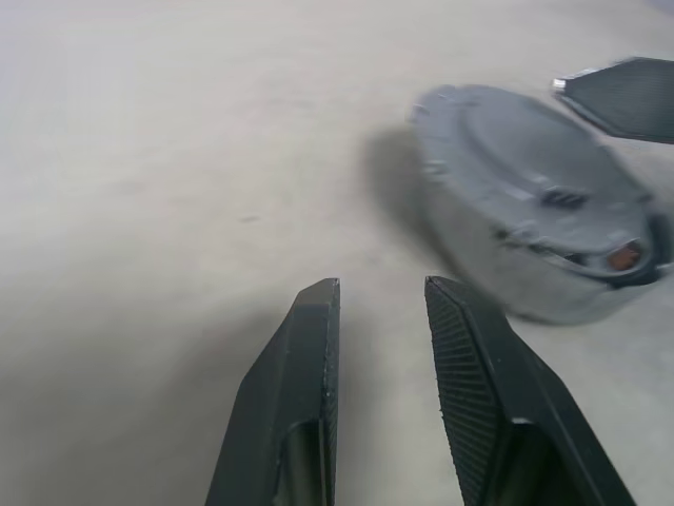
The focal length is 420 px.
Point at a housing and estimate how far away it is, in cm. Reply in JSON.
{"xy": [528, 273], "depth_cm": 12.4}
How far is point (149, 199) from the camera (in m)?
0.14
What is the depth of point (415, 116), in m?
0.15
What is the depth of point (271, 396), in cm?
6.3
